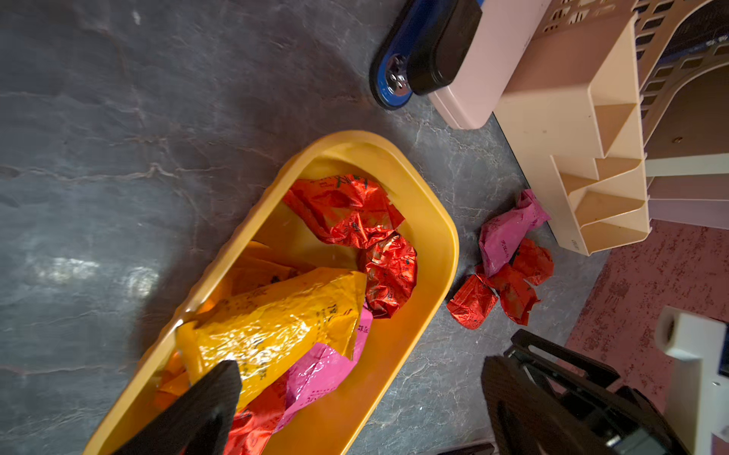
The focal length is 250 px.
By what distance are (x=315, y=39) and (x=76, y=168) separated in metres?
0.157

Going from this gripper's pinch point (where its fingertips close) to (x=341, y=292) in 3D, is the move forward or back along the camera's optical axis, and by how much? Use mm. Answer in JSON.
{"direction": "forward", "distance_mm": 62}

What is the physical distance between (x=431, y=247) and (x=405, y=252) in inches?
0.96

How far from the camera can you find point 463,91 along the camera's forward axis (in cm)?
21.7

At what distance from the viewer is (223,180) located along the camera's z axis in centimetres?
17.2

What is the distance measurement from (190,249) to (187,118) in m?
0.079

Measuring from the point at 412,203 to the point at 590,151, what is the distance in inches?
7.37

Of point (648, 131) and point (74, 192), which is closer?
point (74, 192)

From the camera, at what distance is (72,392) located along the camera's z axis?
160 millimetres

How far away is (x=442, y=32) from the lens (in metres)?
0.160

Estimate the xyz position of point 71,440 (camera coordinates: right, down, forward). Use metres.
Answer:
(-0.190, 0.132, 0.166)

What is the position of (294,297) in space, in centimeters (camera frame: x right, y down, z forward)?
(-3.7, 3.7, 14.0)

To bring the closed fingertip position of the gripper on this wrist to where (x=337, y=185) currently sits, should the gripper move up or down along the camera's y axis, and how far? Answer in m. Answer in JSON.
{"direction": "up", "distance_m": 0.077}

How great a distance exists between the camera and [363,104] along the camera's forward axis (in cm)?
20.6

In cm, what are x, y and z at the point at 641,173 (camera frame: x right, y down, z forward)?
(32.8, -5.8, 29.8)

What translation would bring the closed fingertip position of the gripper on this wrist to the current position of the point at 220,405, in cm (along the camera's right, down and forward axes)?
(-4.7, 0.5, -1.1)

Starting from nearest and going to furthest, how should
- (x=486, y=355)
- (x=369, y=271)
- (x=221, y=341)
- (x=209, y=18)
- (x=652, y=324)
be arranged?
(x=221, y=341)
(x=209, y=18)
(x=369, y=271)
(x=486, y=355)
(x=652, y=324)

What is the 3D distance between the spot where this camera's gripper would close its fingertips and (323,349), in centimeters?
10.7

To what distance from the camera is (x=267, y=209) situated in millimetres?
126

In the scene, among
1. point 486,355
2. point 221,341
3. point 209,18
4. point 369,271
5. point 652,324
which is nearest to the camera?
point 221,341

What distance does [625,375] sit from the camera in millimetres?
566

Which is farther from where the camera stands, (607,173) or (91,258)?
(607,173)

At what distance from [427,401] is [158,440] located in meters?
0.393

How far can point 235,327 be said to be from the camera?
0.399 ft

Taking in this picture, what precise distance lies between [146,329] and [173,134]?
4.83 inches

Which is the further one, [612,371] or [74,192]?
[612,371]

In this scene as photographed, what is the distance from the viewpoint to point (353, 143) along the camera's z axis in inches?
5.62
